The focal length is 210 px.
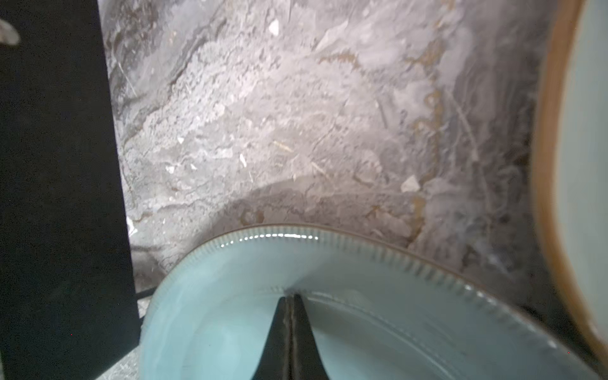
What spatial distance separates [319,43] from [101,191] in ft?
0.41

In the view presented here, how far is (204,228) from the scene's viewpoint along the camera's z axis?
125 mm

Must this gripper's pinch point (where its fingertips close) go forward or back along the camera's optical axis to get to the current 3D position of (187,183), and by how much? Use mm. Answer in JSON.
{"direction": "forward", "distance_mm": 32}

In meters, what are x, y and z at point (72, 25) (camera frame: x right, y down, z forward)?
(-0.103, -0.072, 0.101)

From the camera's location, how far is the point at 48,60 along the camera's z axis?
3.69 inches

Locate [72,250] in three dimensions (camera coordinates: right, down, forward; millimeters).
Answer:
(-100, 28, 98)

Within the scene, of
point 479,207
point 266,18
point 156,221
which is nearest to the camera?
point 479,207

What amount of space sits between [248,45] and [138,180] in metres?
0.11

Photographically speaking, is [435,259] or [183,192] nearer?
[435,259]

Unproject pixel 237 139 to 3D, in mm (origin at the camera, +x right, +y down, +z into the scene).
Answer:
(-26, -23, 110)

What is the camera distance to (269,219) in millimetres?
108

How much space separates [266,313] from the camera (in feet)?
0.34

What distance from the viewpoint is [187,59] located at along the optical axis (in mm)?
117

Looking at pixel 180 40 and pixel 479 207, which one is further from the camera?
pixel 180 40

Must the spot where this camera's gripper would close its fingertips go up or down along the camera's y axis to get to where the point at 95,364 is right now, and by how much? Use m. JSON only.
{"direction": "down", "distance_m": 0.035}

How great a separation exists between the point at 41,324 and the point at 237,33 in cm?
14.9

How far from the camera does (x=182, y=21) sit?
11.5cm

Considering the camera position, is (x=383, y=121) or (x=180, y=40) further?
(x=180, y=40)

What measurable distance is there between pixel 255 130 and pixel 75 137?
84mm

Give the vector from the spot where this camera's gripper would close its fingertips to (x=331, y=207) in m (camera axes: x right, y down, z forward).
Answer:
(0.020, -0.042, 0.000)

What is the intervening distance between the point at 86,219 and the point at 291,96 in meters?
0.11

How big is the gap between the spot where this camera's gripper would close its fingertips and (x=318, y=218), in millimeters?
40

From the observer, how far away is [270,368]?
0.192ft

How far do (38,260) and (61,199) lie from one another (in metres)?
0.03

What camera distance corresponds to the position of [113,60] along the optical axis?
141mm

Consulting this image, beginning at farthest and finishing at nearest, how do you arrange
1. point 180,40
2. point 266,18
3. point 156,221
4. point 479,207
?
point 156,221, point 180,40, point 266,18, point 479,207

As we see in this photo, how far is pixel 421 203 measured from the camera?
8.0 centimetres
